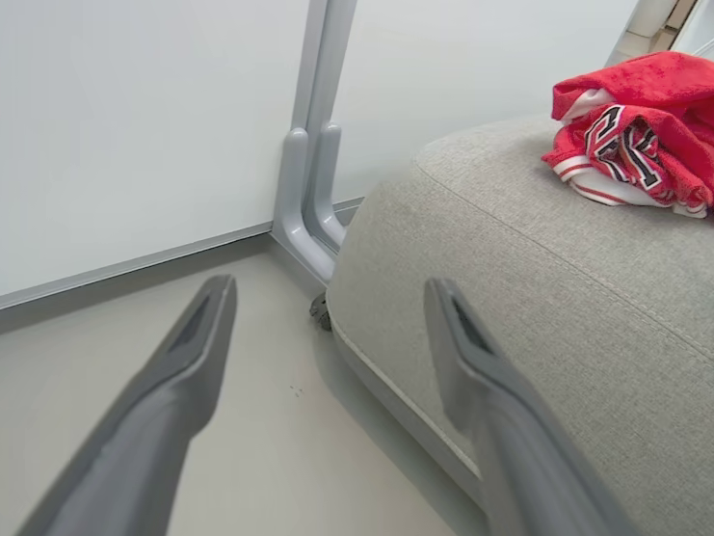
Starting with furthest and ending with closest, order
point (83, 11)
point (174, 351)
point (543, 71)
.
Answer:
point (543, 71) > point (83, 11) > point (174, 351)

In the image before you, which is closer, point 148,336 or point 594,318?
point 594,318

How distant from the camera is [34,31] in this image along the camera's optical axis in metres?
0.387

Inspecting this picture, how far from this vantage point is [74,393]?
0.519 meters

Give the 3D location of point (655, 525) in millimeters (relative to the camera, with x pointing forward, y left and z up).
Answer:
(340, -211, -183)

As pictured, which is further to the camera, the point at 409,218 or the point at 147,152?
the point at 147,152

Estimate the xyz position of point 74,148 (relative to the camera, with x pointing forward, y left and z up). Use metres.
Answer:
(0.472, 0.300, 0.128)

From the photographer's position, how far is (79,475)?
0.059 metres

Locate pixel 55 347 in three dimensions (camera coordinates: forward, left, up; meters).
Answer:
(0.557, 0.379, -0.100)

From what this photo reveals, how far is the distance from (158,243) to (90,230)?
9.8cm

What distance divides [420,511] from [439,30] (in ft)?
2.293

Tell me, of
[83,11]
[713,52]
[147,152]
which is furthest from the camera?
[713,52]

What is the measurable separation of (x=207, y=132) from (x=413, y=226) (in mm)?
303

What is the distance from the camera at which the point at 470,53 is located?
853 mm

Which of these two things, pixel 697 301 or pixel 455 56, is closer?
pixel 697 301

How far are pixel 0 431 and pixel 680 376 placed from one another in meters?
0.622

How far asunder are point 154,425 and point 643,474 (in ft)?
1.234

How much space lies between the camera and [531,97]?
1108 mm

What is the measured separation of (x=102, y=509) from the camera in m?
0.056

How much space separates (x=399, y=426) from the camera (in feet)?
1.985

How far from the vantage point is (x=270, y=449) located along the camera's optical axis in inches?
21.06

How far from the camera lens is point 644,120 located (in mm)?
380

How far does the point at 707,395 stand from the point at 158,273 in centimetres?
65.9
